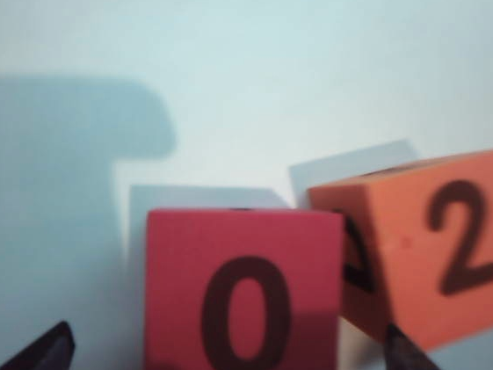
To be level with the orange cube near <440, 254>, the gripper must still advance 2.4cm.
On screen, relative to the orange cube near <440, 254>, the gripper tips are lower.
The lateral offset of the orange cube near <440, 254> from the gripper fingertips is 5.8cm right.
